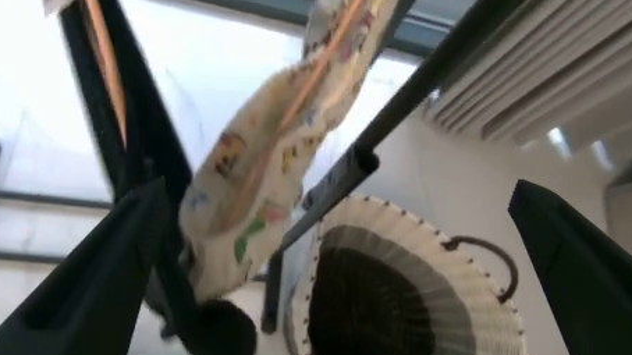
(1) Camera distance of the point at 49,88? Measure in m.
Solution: 1.134 metres
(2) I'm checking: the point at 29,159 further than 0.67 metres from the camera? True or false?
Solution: true
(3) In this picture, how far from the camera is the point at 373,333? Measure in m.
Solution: 1.115 metres
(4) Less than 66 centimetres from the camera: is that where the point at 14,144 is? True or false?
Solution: false
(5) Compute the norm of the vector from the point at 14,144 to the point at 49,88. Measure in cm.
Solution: 16.6 centimetres
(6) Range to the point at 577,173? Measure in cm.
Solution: 144.0 centimetres
